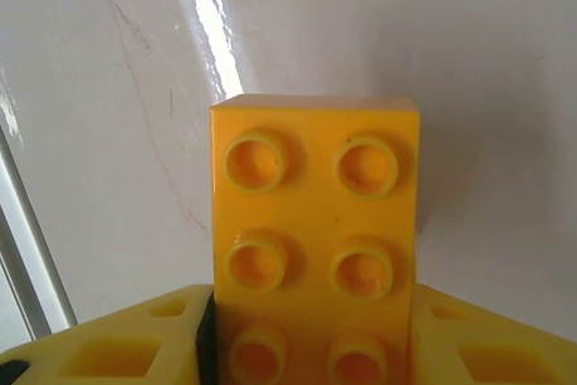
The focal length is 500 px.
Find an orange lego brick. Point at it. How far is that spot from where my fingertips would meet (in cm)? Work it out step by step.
Where the fingertips would meet: pixel (307, 309), depth ≈ 9.4 cm
Orange lego brick: pixel (316, 175), depth ≈ 7.8 cm
Forward = object depth - fingertip depth = 7.8 - 9.4 = -1.6 cm
Right of the fingertips ≈ 0.1 cm
Down from the fingertips ≈ -2.7 cm
Distance = √(forward² + right² + down²) = √((-1.6)² + 0.1² + (-2.7)²) = 3.1 cm
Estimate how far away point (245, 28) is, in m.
0.138
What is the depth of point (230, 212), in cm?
7.9
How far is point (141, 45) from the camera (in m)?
0.146
